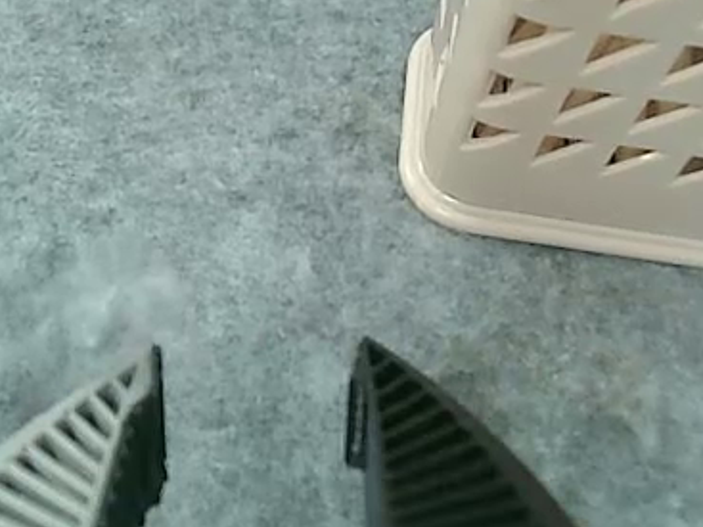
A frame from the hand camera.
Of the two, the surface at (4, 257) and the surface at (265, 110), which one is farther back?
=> The surface at (265, 110).
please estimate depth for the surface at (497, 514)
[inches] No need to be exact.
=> 4 inches.
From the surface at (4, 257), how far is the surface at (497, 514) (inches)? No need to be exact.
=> 6 inches.
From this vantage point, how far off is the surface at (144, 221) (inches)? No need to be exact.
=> 8 inches.
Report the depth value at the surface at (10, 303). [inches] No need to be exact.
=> 8 inches.
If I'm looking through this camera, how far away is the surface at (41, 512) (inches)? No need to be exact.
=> 4 inches.
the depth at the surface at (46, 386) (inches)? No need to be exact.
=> 7 inches.
